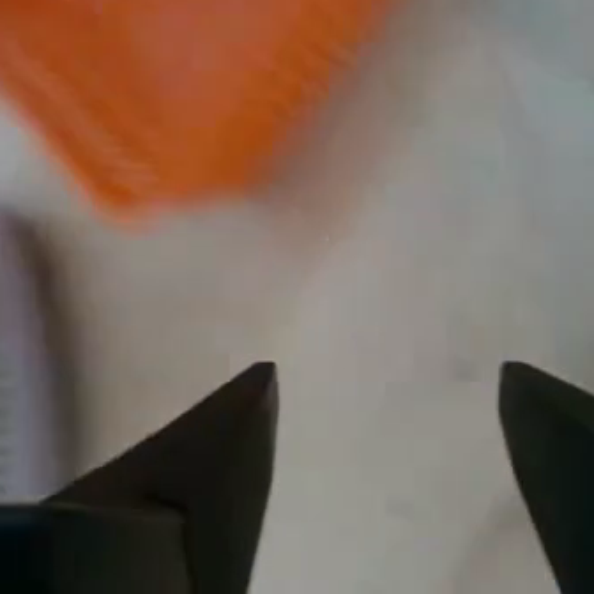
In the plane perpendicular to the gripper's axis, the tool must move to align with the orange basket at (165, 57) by 0.070 meters to the left and 0.061 meters up.
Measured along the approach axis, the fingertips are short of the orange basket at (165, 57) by 0.119 meters.
